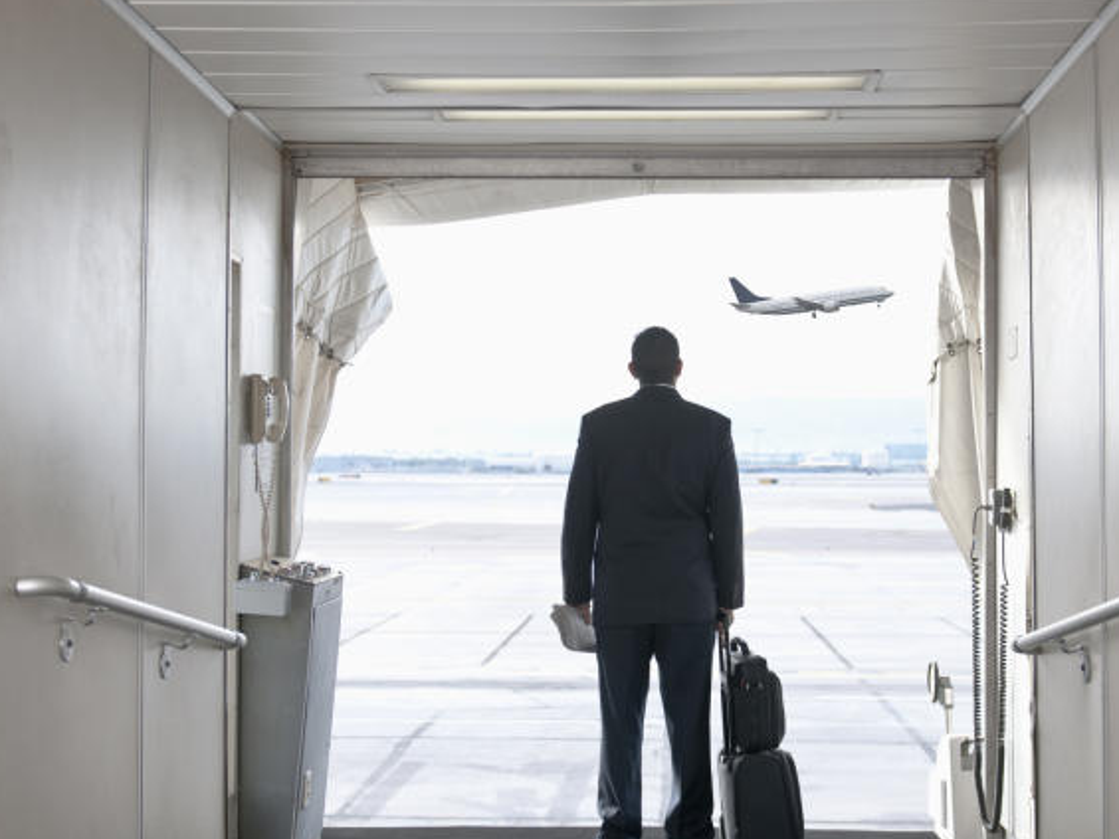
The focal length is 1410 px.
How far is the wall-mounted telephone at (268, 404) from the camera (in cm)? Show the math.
Edge pixels: (258, 373), (259, 444)
Real span across the view ≈ 22.5 cm
Apparent span = √((259 − 258)² + (444 − 373)²) = 71 px
Distance = focal length × real span ÷ apparent span = 1410 × 22.5 ÷ 71 = 446.8 cm
